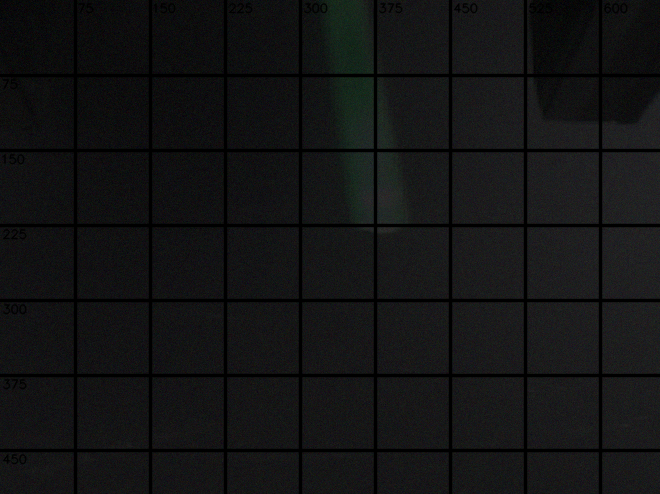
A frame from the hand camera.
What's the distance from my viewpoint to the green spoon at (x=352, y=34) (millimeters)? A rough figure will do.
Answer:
Maybe 131 millimeters.
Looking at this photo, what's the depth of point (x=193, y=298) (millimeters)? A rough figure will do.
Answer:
It's 207 millimeters away.
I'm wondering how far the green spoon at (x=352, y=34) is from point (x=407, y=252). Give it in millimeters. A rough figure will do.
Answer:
They're about 92 millimeters apart.
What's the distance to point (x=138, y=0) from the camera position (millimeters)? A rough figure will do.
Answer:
The depth is 179 millimeters.
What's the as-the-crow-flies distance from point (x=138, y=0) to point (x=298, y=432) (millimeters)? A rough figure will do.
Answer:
~114 millimeters
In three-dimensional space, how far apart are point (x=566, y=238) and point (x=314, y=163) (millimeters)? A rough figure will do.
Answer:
Best guess: 69 millimeters.
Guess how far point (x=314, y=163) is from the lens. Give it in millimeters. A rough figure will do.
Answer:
202 millimeters, roughly.
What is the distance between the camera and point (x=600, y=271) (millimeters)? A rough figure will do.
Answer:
The camera is 231 millimeters from point (x=600, y=271).
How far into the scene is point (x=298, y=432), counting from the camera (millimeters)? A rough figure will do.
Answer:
The depth is 229 millimeters.
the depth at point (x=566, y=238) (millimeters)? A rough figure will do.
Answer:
Looks like 225 millimeters.
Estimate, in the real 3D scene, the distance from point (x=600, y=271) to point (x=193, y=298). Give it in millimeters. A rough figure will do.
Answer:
Looks like 105 millimeters.
